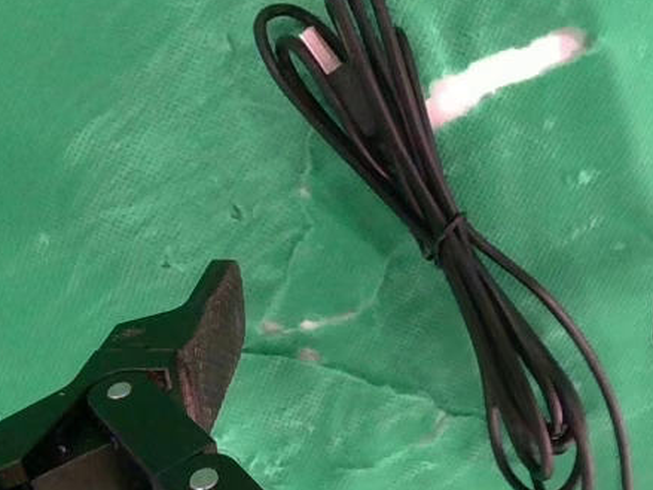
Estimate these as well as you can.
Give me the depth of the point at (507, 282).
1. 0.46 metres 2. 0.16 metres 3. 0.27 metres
2
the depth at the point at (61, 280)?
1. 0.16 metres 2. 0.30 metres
1
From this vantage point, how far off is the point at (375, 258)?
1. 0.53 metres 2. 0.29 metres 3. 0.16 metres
3
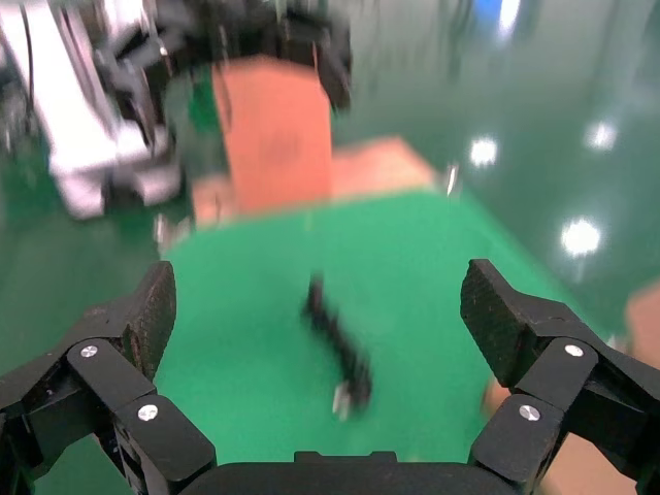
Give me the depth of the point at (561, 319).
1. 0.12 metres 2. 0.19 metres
1
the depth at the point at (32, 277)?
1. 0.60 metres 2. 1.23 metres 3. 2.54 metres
1
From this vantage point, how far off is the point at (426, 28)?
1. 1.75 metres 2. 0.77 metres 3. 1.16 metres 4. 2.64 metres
3
